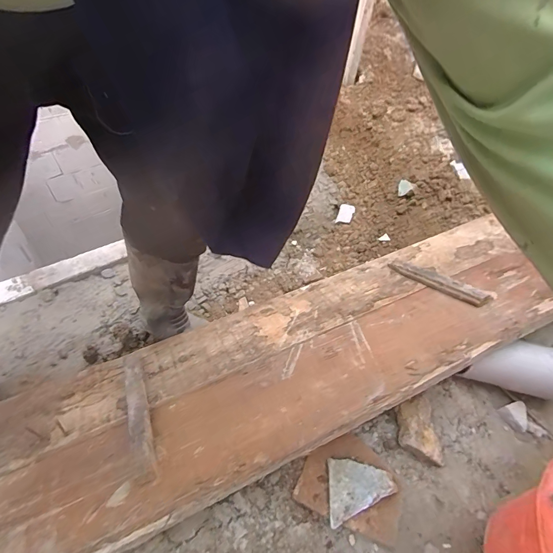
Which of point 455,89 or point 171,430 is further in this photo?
point 171,430

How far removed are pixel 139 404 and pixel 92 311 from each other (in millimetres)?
463

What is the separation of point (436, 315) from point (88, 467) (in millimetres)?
633

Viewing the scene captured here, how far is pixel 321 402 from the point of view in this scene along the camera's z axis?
1.786ft

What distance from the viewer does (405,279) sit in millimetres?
797

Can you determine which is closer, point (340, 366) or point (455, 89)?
point (455, 89)

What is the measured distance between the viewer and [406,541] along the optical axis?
493mm

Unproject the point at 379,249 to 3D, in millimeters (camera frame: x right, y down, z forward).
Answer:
(339, -89, 1171)

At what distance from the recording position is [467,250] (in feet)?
2.833

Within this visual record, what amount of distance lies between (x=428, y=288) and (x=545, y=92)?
2.038 ft

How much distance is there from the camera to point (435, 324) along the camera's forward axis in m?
0.648

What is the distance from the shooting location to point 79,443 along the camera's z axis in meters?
0.571

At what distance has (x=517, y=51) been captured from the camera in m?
0.152

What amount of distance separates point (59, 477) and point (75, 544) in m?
0.125

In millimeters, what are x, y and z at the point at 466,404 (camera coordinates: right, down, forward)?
(341, 230, 638)

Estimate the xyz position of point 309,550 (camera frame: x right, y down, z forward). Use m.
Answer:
(0.044, 0.366, 0.476)

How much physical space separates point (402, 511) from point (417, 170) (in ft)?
3.389

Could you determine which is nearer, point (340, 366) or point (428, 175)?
point (340, 366)

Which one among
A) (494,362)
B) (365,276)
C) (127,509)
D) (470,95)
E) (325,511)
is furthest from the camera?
(365,276)

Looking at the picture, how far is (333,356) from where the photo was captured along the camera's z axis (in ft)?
2.081

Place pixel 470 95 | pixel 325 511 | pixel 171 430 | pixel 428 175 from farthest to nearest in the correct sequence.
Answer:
pixel 428 175
pixel 171 430
pixel 325 511
pixel 470 95

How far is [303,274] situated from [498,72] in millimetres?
950

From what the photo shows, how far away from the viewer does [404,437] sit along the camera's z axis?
0.560 metres
